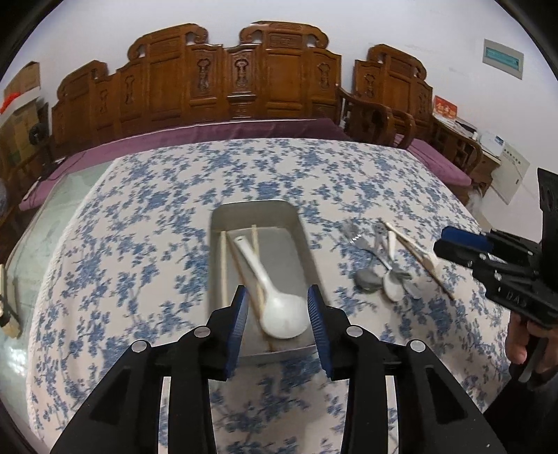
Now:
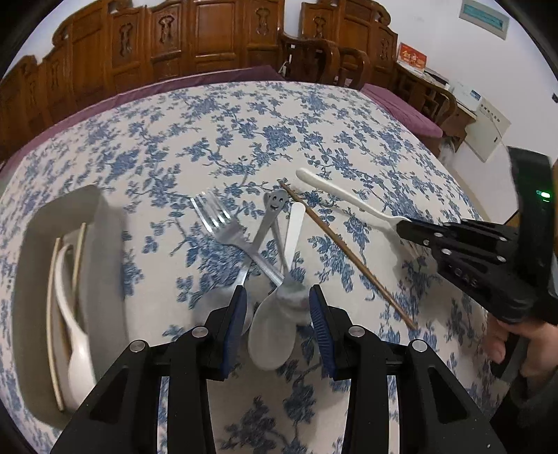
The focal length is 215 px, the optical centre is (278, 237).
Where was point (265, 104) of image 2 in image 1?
[352, 163]
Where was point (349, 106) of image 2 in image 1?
[404, 166]
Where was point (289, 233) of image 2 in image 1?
[388, 246]
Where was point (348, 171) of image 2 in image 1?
[411, 215]
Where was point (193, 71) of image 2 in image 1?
[264, 115]
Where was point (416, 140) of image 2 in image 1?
[449, 192]
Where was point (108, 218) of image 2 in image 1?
[296, 223]
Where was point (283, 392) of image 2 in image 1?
[397, 321]
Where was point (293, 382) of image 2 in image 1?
[401, 316]
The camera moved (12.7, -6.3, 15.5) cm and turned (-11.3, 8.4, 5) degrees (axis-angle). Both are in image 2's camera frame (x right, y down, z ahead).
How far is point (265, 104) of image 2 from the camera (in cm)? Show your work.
Same point in image 1: (352, 163)
Lens distortion: too large to triangulate
Depth: about 35.4 cm
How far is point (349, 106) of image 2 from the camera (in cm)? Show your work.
Same point in image 1: (404, 166)
Lens distortion: too large to triangulate
Depth: about 41.4 cm
